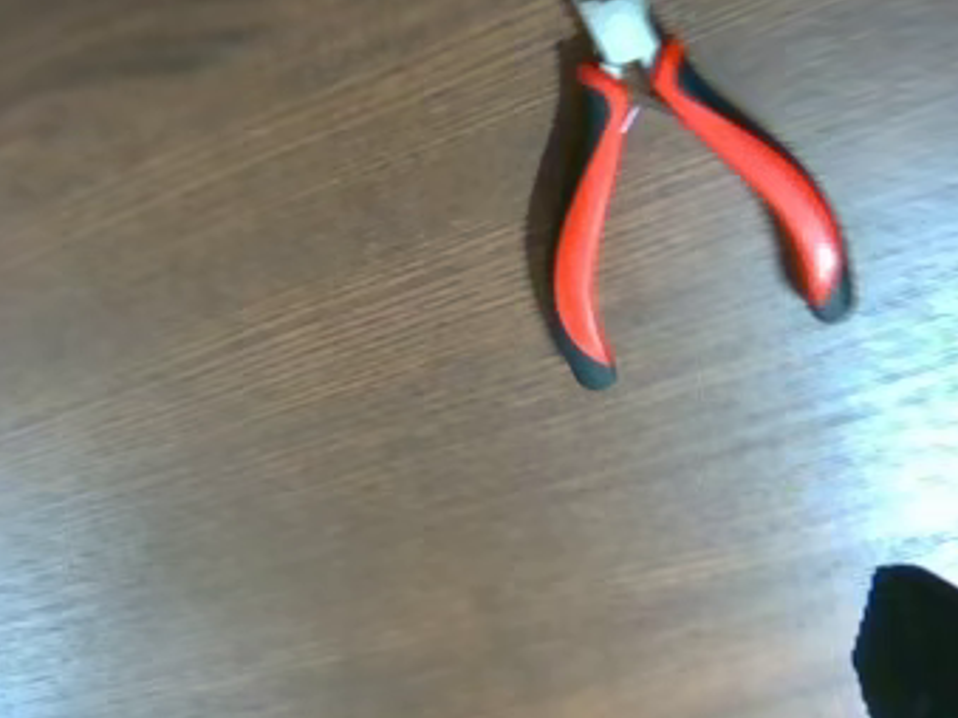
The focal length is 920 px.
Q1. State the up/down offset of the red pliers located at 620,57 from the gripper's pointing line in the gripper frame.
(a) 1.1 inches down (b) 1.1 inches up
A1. (b)

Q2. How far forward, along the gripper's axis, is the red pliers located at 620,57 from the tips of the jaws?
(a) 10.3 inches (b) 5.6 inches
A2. (b)

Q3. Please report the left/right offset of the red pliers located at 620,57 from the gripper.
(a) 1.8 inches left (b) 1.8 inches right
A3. (b)

